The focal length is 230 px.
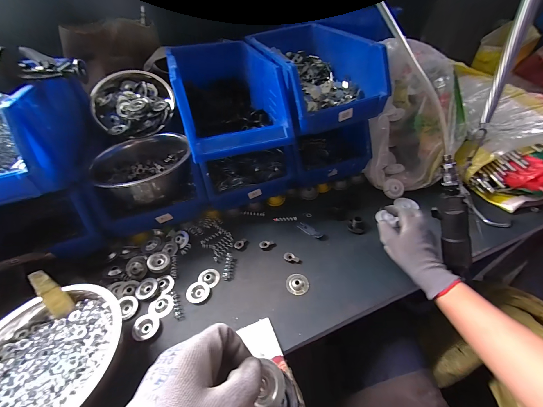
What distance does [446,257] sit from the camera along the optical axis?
1.362 feet

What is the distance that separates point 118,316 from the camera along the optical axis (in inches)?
12.93

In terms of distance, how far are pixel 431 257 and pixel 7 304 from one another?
27.39 inches

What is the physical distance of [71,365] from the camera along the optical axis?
1.009 ft

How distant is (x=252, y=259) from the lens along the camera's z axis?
1.517 ft

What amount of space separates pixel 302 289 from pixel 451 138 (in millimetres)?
450

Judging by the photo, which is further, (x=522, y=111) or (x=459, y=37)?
(x=459, y=37)

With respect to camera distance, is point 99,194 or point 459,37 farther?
point 459,37

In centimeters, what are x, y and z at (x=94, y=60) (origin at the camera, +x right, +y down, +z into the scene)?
(-45.1, -36.5, 59.3)

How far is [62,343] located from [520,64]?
2.206m

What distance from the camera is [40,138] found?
13.78 inches

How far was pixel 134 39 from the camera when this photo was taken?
0.619m

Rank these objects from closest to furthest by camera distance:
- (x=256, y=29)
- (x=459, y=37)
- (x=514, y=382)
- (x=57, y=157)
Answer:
1. (x=514, y=382)
2. (x=57, y=157)
3. (x=256, y=29)
4. (x=459, y=37)

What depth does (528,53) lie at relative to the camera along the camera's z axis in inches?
50.98

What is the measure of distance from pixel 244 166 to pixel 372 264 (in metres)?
0.323

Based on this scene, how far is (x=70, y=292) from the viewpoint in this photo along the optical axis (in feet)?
1.173

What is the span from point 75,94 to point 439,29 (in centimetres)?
169.4

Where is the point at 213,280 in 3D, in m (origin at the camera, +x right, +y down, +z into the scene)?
(-0.108, 0.145, 0.433)

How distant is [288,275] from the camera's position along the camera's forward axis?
0.434 m

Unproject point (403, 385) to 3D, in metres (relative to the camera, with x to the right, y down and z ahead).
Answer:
(0.223, 0.309, 0.392)

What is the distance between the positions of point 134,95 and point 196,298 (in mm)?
503

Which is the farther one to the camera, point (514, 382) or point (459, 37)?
point (459, 37)

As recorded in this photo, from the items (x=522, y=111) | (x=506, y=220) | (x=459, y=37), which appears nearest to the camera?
(x=506, y=220)
